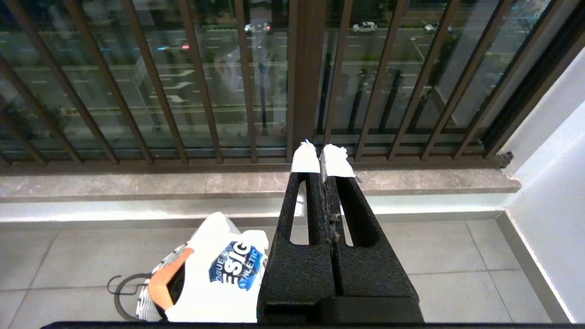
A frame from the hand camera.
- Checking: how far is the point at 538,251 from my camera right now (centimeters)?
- 111.2 cm
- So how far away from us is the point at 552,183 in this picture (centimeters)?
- 103.3 cm
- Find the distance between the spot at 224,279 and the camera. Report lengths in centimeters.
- 75.1 cm
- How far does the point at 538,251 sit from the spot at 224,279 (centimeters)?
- 115.2 cm
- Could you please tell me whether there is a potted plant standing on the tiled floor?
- No, there is no potted plant on the tiled floor.
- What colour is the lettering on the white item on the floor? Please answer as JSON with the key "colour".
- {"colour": "blue"}
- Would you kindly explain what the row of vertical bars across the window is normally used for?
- The bars are normally used as a safety barrier to stop people from falling out or getting in.
